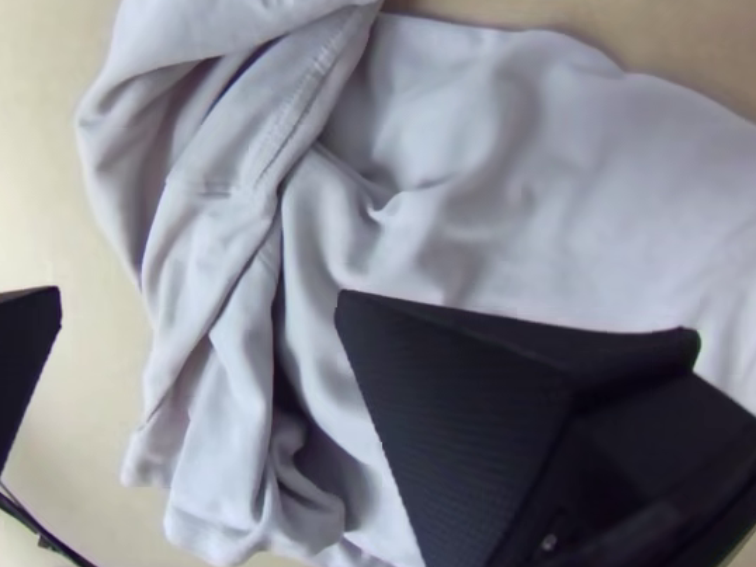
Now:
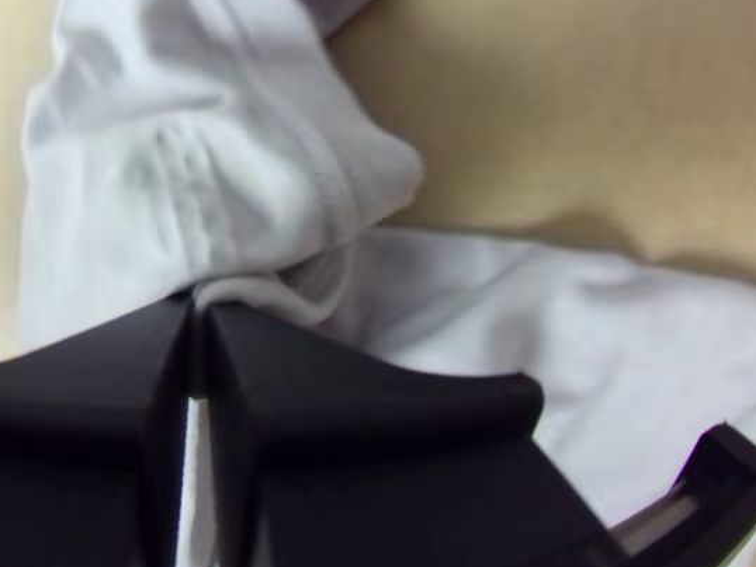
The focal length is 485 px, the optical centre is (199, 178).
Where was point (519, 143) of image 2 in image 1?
out of view
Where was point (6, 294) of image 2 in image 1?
[73, 101]
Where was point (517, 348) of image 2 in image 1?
[522, 110]
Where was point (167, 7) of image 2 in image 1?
out of view
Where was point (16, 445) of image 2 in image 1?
on the gripper
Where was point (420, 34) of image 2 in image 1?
out of view
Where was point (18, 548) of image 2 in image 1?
on the gripper
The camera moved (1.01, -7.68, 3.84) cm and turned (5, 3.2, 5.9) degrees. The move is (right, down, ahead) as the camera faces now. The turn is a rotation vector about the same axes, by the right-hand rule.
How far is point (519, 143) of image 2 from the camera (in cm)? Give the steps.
In image 1: out of view, so can't triangulate
Estimated depth ≈ 13.5 cm
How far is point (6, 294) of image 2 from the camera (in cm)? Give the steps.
In image 1: (73, 101)
Lens distortion: too large to triangulate
Estimated depth ≈ 24.5 cm
